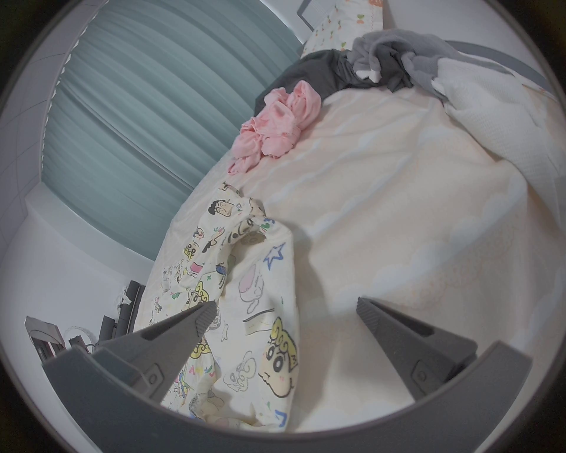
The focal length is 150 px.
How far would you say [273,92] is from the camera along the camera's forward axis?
242 millimetres

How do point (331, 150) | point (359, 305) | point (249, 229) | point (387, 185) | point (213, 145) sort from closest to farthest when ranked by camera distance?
1. point (359, 305)
2. point (387, 185)
3. point (249, 229)
4. point (331, 150)
5. point (213, 145)

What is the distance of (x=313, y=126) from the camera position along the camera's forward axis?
0.898 feet

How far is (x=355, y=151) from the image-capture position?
155mm

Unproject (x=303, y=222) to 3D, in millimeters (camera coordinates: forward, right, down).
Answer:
(157, 21, -4)

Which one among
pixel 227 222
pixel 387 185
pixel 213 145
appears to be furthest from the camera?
pixel 213 145

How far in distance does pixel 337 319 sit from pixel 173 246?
75.8 centimetres

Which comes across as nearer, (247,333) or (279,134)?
(247,333)

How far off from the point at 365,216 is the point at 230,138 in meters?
1.47

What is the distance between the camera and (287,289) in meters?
0.10

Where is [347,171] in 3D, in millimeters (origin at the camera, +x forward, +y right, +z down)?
(149, 69, -58)

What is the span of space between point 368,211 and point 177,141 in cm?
163.4

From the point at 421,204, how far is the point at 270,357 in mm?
141

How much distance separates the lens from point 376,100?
179 millimetres

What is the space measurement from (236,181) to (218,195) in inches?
5.14

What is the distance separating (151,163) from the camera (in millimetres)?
1145

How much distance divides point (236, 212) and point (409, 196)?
230 millimetres

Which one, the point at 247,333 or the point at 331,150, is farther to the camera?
the point at 331,150

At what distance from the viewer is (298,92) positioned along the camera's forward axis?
241 millimetres

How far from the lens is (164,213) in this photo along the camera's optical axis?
1521 mm

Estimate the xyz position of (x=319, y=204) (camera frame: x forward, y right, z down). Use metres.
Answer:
(0.153, 0.038, -0.022)

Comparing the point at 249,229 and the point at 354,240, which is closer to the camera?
the point at 354,240

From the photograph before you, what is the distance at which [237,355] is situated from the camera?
0.12 metres
